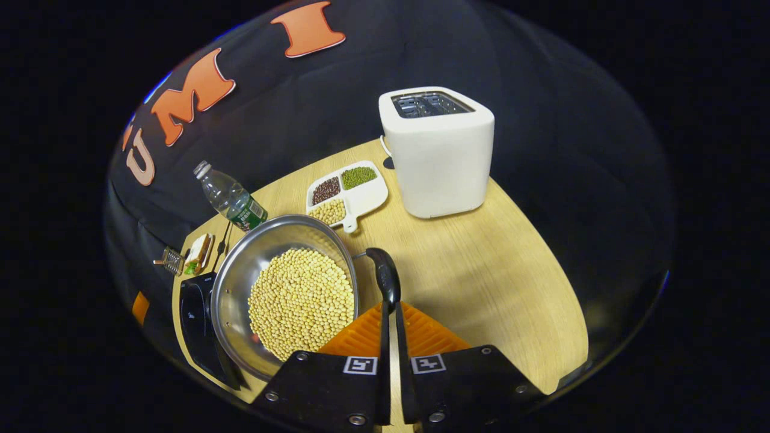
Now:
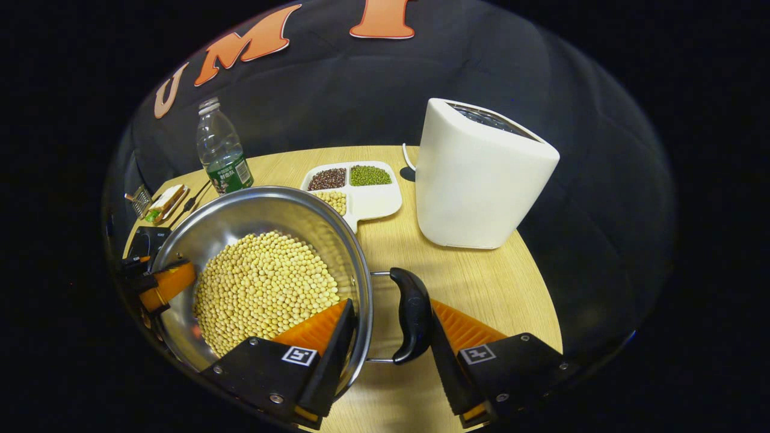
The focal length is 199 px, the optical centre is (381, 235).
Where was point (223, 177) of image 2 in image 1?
[243, 219]
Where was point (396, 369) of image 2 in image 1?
hidden
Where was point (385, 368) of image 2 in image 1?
hidden
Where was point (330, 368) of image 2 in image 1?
on the gripper
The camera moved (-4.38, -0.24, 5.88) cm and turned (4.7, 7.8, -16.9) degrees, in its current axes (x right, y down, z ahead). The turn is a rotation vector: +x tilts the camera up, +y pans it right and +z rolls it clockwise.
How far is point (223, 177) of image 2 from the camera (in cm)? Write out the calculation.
Match in image 1: (243, 219)
Lens distortion: too large to triangulate
Estimated depth ~ 20.1 cm
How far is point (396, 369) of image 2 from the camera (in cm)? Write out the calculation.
Match in image 1: hidden, so can't triangulate
Estimated depth ~ 15.4 cm
